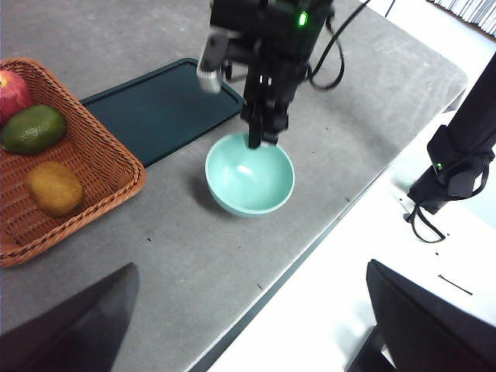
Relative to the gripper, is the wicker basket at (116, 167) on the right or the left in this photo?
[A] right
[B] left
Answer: B
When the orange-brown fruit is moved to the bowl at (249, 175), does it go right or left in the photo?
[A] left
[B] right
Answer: B
